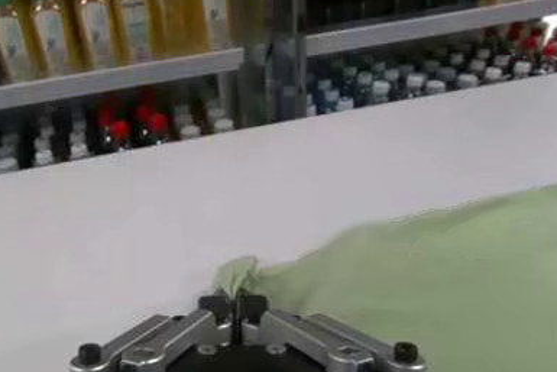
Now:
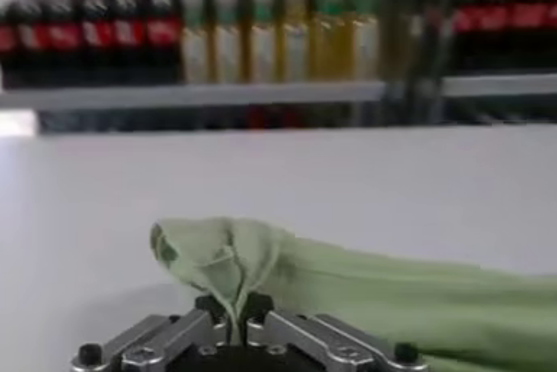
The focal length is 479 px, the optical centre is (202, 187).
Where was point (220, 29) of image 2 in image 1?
[38, 7]
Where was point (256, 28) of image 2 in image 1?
[84, 0]
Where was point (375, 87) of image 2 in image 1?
[235, 55]
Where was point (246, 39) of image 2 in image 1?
[74, 16]
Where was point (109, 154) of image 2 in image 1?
out of view
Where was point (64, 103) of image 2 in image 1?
out of view
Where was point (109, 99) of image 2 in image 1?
out of view
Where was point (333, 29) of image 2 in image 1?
out of view
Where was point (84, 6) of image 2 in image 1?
out of view
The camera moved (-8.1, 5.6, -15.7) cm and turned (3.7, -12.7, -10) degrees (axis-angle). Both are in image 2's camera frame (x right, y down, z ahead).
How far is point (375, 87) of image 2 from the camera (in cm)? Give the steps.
Match in image 1: (235, 55)
Lens distortion: small
Corrected for the turn = (235, 55) rotated by (-3.7, 12.7, 10) degrees = (364, 100)
Shift in y = 100 − 87 = 13 px
Pixels from centre = 100 − 187 = -87 px
Depth = (focal length × move down − pixels from centre × move ahead) / shift = (479 × 5.6 − (-87) × (-15.7)) / 13 = (2682.4 − 1365.9) / 13 = 1316.5 / 13 = 101.3 cm
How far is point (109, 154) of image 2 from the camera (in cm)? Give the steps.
Match in image 1: out of view, so can't triangulate
Estimated depth ≈ 50.2 cm
